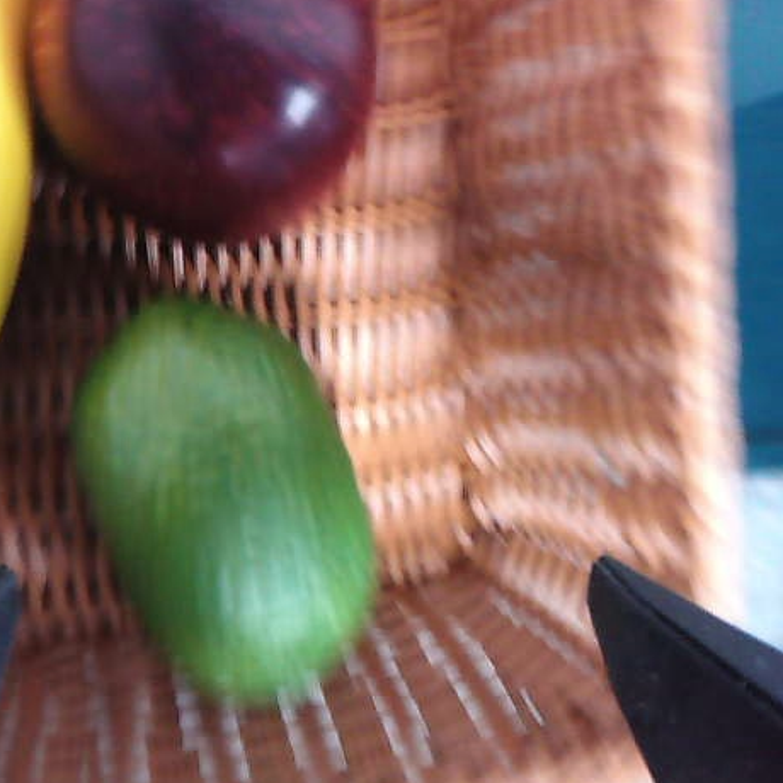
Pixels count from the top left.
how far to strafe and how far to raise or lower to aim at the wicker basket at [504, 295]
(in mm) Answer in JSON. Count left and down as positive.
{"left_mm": -46, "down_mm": -29}
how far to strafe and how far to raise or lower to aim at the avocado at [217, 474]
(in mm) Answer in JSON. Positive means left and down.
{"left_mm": 17, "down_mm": -9}
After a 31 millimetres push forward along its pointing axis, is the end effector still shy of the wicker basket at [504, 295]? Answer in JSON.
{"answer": true}
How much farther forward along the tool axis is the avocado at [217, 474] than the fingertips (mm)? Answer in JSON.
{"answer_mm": 22}
